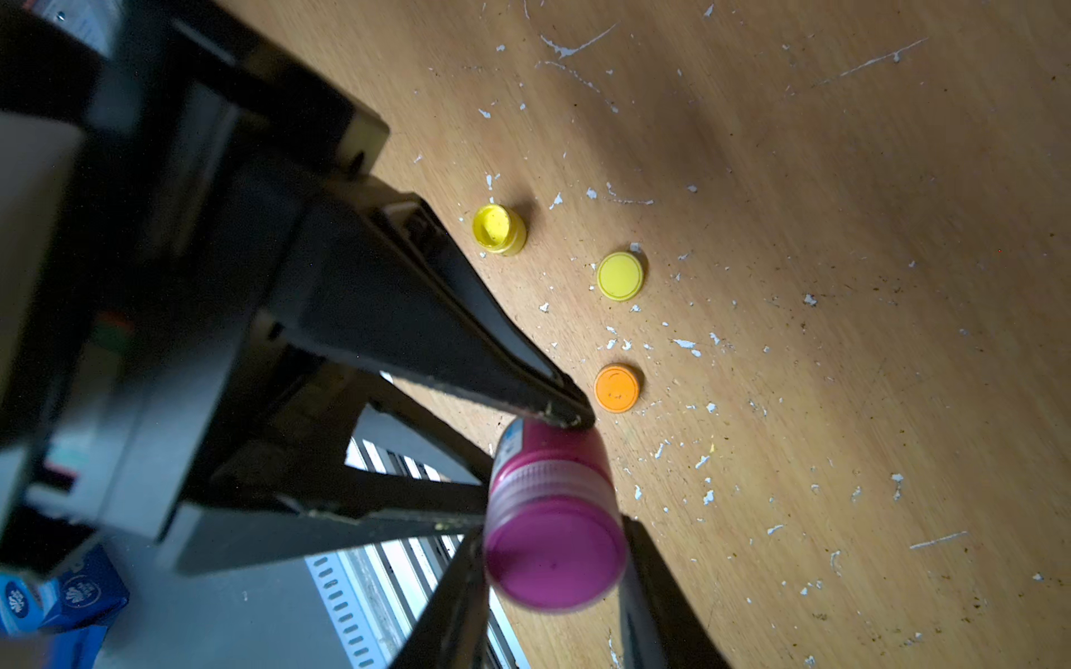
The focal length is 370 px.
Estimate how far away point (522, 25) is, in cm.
28.2
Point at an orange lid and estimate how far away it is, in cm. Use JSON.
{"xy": [615, 382], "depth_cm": 27.1}
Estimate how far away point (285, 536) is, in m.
0.077
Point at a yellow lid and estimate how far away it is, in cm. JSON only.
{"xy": [619, 270], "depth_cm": 26.5}
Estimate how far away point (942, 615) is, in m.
0.235
